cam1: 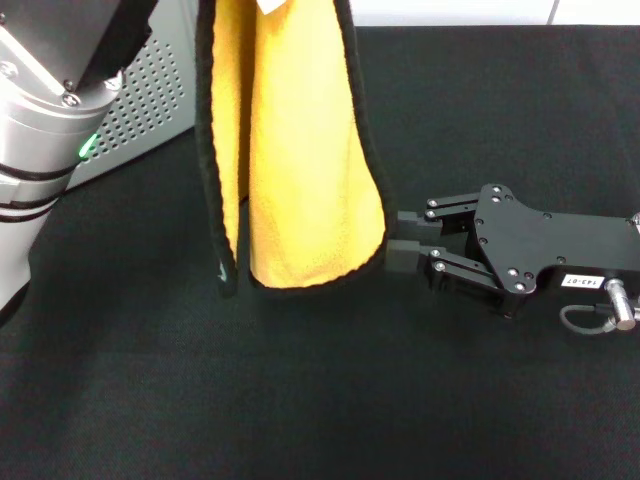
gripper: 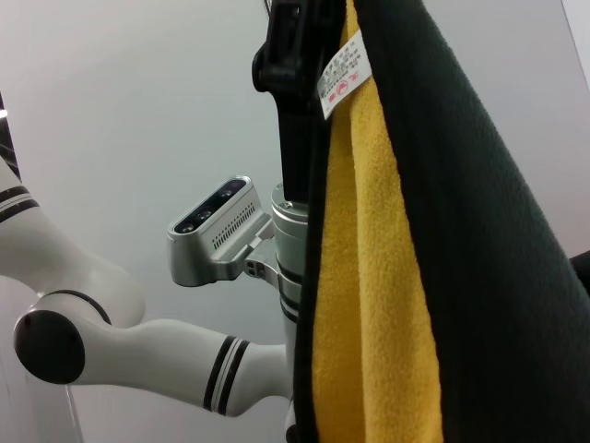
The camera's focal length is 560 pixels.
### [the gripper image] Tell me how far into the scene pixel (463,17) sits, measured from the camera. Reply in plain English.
The z-distance from the camera to pixel (463,17) is 67.7 centimeters.

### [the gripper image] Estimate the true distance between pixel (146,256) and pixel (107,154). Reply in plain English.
The direct distance between pixel (146,256) and pixel (107,154) works out to 14.4 centimeters.

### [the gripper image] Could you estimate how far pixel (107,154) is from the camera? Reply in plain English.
The distance from the camera to pixel (107,154) is 73.9 centimeters.

